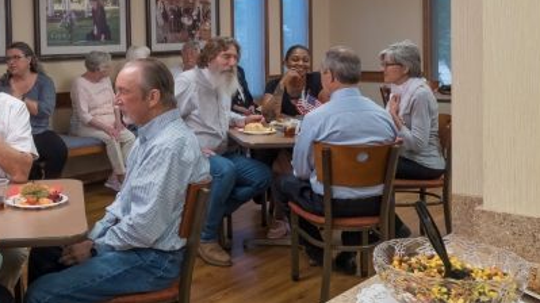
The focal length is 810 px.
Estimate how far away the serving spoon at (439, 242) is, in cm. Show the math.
Edge pixels: (415, 203), (464, 279)
Real size across the line of sight ≈ 17.5 cm
Size in the image = √((464 - 415)² + (279 - 203)²) = 90 px
Depth = focal length · real size / size in the image = 810 · 17.5 / 90 = 157.5 cm
